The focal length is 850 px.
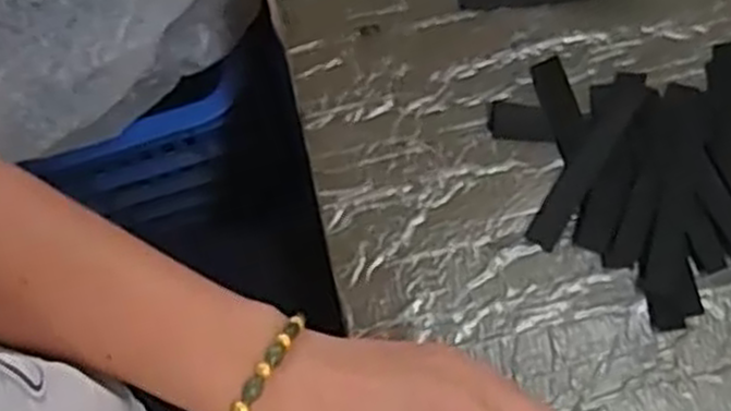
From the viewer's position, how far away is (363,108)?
0.415 metres

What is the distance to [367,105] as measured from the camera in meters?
0.415

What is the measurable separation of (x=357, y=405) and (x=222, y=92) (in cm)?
35.1

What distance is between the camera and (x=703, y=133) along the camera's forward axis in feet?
1.313

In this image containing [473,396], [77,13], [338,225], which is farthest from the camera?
[77,13]

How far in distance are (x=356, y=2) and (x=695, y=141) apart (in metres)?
0.180

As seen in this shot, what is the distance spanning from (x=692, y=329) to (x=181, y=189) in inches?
19.14

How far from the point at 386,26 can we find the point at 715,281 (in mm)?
201

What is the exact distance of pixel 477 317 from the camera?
389mm

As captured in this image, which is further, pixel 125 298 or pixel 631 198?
pixel 631 198

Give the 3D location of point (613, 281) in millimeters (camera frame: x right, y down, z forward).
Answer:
(116, 36, 387)

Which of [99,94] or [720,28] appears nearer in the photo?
[720,28]

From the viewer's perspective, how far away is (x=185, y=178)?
74.1 cm

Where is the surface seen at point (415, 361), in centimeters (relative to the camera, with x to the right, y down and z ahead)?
(2.0, 6.2, 33.7)

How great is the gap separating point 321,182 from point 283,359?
0.099 metres

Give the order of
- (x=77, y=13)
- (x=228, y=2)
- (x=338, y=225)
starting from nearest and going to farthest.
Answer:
(x=338, y=225) → (x=77, y=13) → (x=228, y=2)

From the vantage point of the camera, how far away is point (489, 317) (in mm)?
388

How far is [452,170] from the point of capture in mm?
402

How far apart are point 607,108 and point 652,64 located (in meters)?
0.034

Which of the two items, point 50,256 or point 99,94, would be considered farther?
point 99,94

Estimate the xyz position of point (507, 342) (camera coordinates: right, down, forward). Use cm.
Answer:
(6.5, 6.3, 38.5)

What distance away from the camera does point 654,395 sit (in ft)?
1.229

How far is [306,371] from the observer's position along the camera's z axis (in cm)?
33.3
